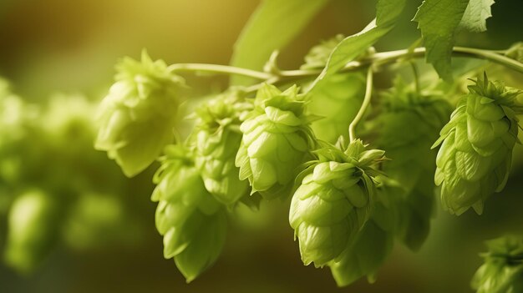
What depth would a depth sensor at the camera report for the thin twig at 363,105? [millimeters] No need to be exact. 269 millimetres
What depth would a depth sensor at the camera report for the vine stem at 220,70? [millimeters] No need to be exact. 305 millimetres
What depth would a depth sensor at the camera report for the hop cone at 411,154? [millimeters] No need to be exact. 286 millimetres
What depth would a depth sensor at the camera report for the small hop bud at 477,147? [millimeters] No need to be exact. 236 millimetres
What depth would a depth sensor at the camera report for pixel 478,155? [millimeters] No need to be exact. 236 millimetres
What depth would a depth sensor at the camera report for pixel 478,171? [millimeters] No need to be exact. 235 millimetres
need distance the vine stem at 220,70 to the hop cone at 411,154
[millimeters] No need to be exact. 62 millimetres
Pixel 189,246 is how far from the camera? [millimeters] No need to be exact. 273 millimetres
